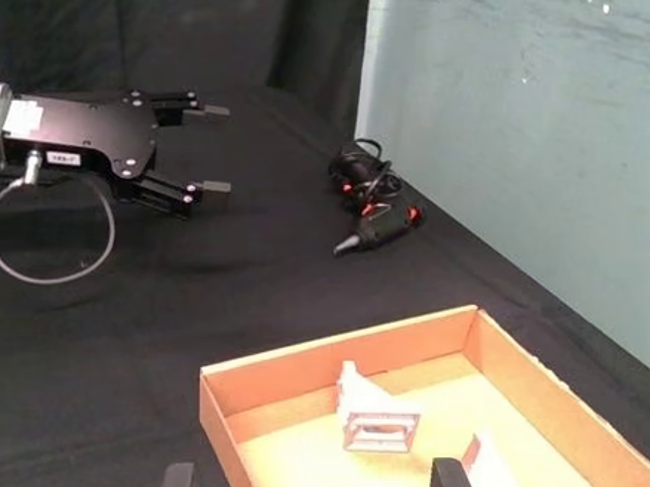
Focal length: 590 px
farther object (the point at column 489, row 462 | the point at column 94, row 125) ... the point at column 94, row 125
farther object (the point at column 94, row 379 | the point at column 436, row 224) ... the point at column 436, row 224
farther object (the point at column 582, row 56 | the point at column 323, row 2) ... the point at column 323, row 2
